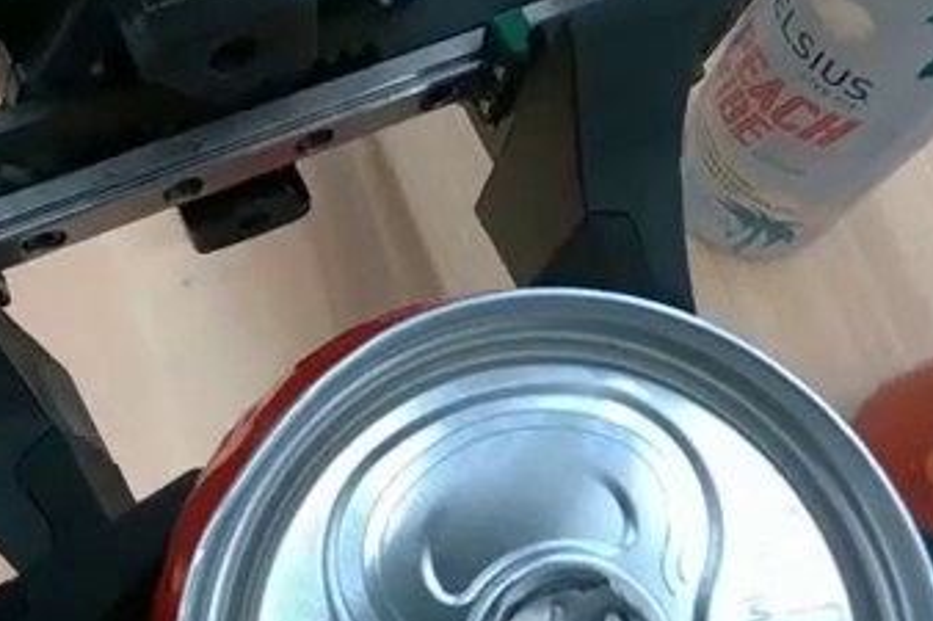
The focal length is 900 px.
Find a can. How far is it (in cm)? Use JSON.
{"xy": [553, 616], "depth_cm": 6.2}
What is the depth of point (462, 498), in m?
0.07
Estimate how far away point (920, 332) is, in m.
0.28
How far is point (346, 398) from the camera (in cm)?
6.6
